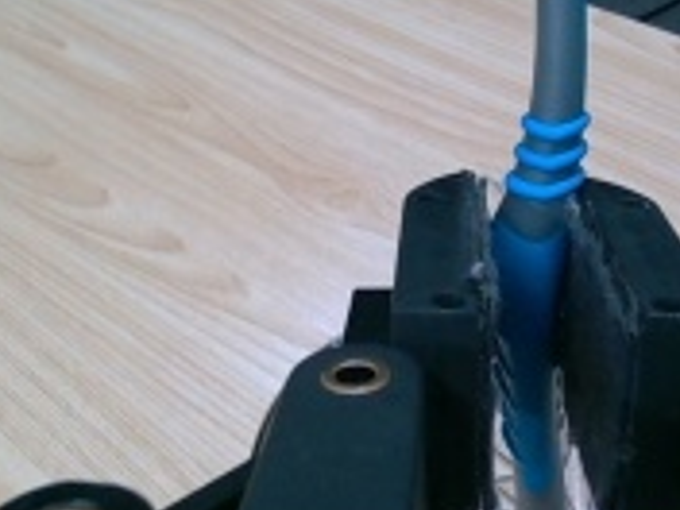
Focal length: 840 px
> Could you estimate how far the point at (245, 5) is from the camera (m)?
0.467 m
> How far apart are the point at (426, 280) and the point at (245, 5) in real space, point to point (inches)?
16.2 in
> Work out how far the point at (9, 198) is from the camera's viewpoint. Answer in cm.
39.1 cm
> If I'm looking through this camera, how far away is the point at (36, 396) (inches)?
12.5 in
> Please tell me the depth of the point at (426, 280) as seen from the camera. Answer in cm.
8.4 cm
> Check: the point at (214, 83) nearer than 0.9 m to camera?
yes
